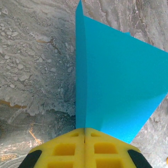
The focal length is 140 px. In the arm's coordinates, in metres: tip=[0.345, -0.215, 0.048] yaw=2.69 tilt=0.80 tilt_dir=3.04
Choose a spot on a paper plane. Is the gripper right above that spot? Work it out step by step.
Paper plane: pixel (118, 80)
Where the gripper would land: (57, 120)
Error right in the picture ≈ 0.042 m
Error up in the picture ≈ 0.033 m
Picture right, in the arm's axes = (cos(yaw), sin(yaw)) = (cos(2.69), sin(2.69)) = (-0.900, 0.436)
Picture up, in the arm's axes = (-sin(yaw), cos(yaw)) = (-0.436, -0.900)
Move = error right · picture right + error up · picture up = 0.042 · (-0.900, 0.436) + 0.033 · (-0.436, -0.900) = (-0.052, -0.011) m
Target = tip + move = (0.345, -0.215) + (-0.052, -0.011) = (0.293, -0.226) m
Distance to move = √((-0.052)² + (-0.011)²) = 0.053 m
Lined up (within 0.02 m)? 0.053 ≥ 0.02, so no
